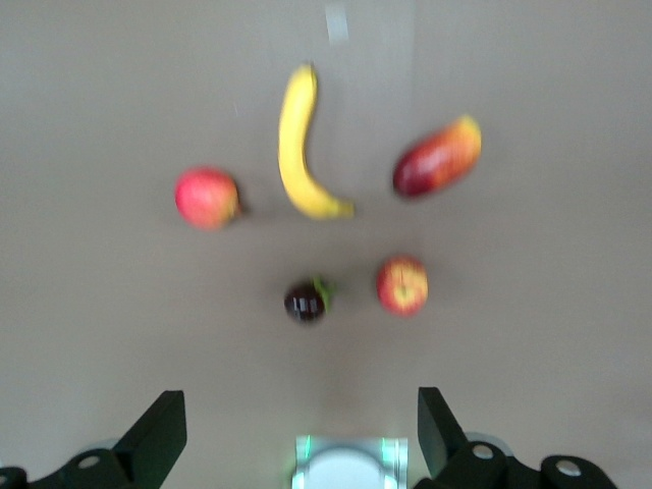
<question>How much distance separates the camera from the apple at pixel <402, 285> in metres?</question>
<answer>roughly 0.509 metres</answer>
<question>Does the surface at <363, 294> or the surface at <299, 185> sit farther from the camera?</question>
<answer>the surface at <363, 294></answer>
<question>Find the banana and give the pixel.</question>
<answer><301, 153></answer>
